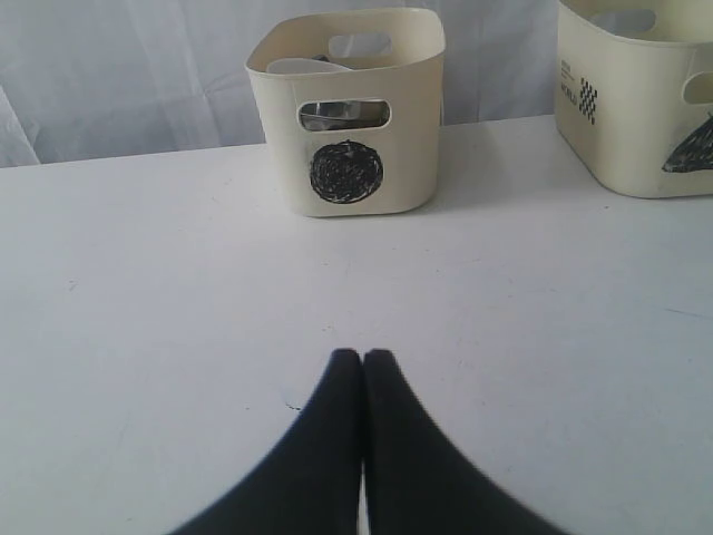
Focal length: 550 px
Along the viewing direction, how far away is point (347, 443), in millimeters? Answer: Around 81 mm
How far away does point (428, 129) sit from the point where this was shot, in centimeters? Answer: Around 48.4 cm
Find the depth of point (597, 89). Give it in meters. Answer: Around 0.502 m
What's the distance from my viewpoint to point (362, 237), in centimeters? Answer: Around 49.8 cm
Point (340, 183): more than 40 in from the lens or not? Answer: No
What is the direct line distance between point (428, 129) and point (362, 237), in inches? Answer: Around 4.4 in
